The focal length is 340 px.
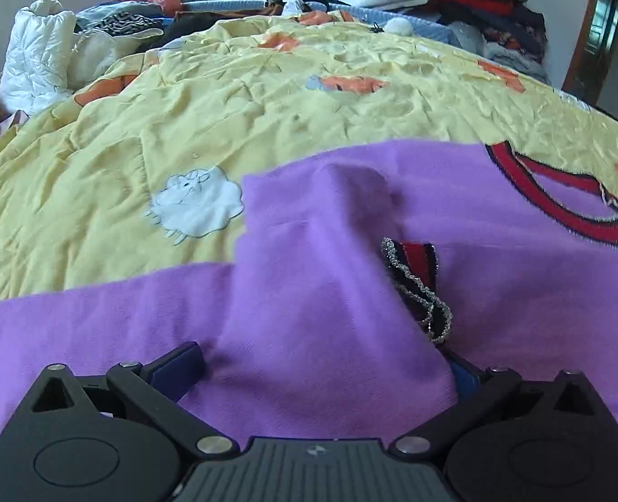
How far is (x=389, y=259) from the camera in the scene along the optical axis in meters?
0.151

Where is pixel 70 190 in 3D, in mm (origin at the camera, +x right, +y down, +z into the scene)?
(-183, -49, 210)

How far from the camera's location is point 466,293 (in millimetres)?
168

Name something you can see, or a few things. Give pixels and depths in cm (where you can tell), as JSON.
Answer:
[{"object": "white quilted jacket", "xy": [38, 59]}, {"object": "purple sweater", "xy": [319, 281], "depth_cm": 14.3}, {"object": "yellow flowered bedspread", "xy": [228, 114], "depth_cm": 28.7}]

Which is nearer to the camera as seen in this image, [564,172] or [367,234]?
[367,234]

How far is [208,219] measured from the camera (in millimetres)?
200

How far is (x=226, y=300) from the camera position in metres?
0.157

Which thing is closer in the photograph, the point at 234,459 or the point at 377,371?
the point at 234,459

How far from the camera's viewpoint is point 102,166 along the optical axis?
9.08 inches

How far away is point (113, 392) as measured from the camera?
7.8cm

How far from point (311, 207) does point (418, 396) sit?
4.53 inches

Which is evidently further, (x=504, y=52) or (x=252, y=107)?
(x=504, y=52)

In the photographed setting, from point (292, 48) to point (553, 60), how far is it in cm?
226.7

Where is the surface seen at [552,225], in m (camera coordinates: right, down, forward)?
(0.184, -0.022, 0.208)

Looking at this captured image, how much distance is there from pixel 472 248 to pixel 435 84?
29.6cm

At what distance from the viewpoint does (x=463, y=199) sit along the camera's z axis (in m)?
0.213

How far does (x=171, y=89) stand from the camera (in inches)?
12.76

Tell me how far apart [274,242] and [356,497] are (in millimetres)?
131
